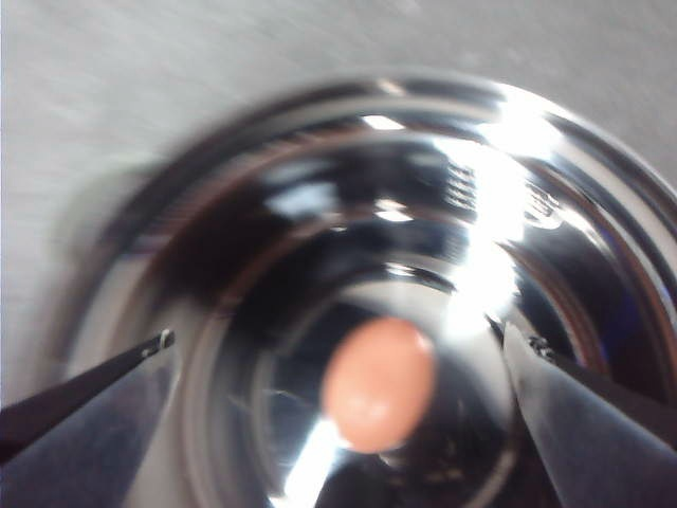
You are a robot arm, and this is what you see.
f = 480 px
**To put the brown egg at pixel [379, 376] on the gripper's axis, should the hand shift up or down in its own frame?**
In the tool frame, pointing straight at the brown egg at pixel [379, 376] requires the gripper to move down.

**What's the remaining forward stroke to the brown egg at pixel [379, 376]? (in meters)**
Projected onto the approach axis, the distance from the fingertips to the brown egg at pixel [379, 376] comes to 0.050 m.

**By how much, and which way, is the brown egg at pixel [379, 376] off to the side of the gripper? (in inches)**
Taken left-right from the claw, the brown egg at pixel [379, 376] is located 0.5 in to the right.

